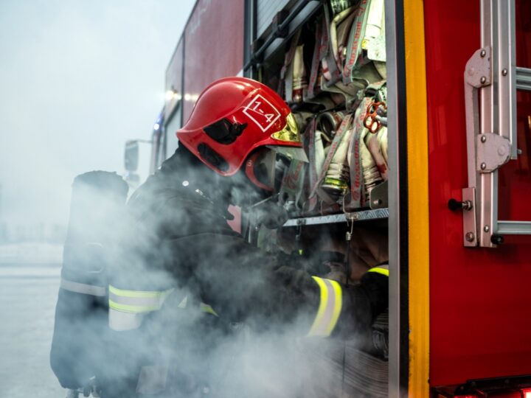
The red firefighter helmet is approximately 0.3 m in width.
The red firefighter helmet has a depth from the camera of 1.6 m.
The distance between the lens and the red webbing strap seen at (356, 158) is 1.7 m.
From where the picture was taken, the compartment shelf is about 1.7 m away.
